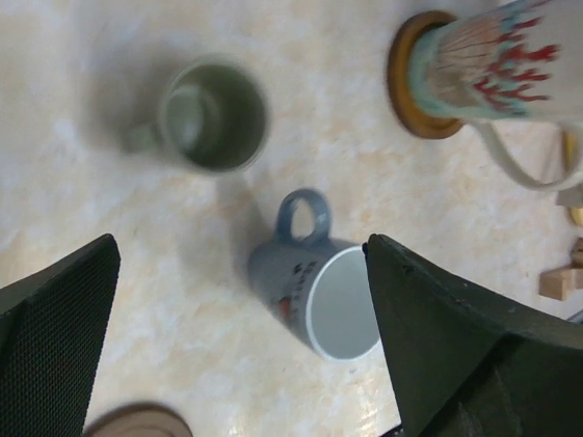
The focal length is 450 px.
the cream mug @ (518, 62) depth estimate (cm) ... 28.3
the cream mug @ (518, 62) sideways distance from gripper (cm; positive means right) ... 17.5
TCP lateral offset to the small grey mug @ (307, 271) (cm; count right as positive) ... 3.6
